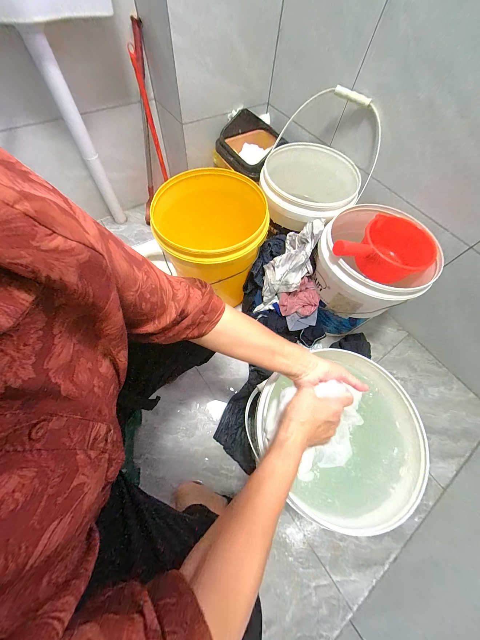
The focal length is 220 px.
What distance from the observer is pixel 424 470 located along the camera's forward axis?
0.38 metres

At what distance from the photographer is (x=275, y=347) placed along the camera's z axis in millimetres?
350

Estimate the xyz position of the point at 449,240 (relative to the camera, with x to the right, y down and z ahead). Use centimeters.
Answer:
(56.7, -21.5, 59.9)

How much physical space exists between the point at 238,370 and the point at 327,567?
53.4cm

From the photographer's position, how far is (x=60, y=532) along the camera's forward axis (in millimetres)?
158

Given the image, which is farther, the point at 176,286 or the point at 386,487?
the point at 386,487

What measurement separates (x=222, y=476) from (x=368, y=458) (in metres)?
0.40

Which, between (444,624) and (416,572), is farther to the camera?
(416,572)

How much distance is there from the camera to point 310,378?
0.36 metres

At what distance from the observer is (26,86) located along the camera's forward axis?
0.55m

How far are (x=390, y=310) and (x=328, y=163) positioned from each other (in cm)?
55.9

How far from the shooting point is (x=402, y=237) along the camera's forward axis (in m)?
0.60

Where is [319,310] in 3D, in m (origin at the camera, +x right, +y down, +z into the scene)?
(0.252, -0.032, 0.705)

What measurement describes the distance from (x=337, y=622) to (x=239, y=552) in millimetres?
601

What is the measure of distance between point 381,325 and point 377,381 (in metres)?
0.51

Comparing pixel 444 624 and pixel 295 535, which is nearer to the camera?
pixel 444 624

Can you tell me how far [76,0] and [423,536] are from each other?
1598 mm

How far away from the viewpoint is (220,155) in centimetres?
80.0

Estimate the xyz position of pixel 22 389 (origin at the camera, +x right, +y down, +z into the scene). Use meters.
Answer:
(-0.153, 0.049, 0.156)

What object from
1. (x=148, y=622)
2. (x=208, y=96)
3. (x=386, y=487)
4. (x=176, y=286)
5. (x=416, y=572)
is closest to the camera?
(x=148, y=622)

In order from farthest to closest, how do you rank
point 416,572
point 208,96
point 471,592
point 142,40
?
point 208,96
point 142,40
point 416,572
point 471,592

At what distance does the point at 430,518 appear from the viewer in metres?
0.60

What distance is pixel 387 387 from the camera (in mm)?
446
